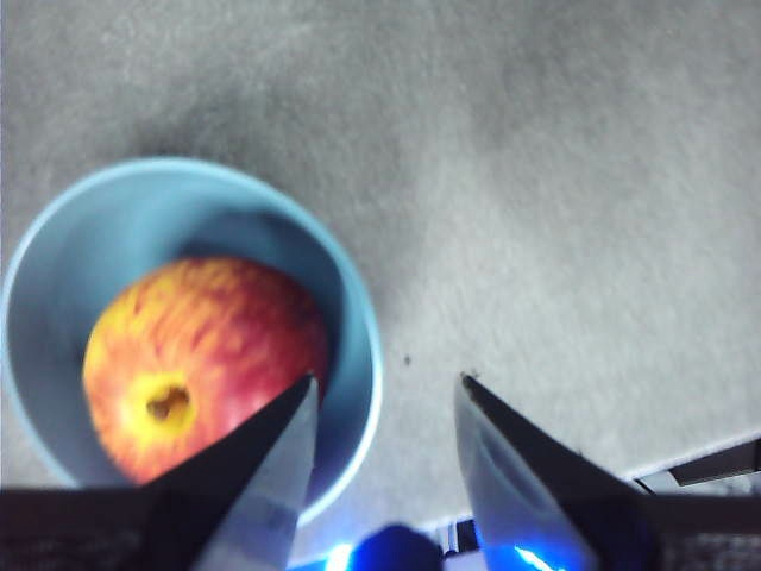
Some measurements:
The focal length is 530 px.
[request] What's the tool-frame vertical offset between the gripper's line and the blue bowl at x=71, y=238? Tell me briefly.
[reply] Just 1.0 in up.
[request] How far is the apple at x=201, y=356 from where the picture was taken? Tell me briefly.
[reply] Looks like 5.8 in.
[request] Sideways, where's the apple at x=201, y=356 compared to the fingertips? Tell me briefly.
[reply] Looks like 2.0 in to the left.
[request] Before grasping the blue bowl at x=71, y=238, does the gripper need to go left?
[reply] yes
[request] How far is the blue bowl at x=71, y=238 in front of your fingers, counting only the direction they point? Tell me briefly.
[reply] Something like 1.8 in.
